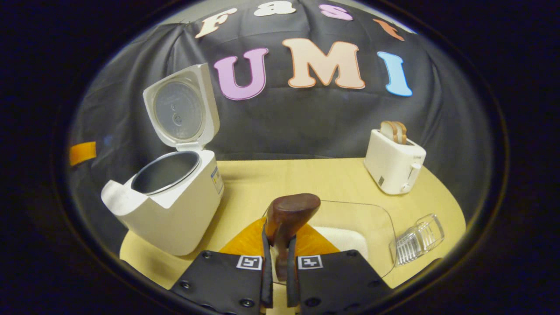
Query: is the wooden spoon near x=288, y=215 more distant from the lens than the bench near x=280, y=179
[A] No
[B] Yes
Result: A
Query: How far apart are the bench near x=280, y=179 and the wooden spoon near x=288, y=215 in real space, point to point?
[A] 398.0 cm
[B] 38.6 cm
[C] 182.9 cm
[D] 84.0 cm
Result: B
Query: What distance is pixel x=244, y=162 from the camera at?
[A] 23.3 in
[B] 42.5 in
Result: A
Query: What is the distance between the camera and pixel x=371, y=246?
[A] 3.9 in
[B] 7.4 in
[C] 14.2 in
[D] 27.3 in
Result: B
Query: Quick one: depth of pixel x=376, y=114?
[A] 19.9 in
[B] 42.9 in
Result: A
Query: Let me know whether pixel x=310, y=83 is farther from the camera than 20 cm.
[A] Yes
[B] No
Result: A
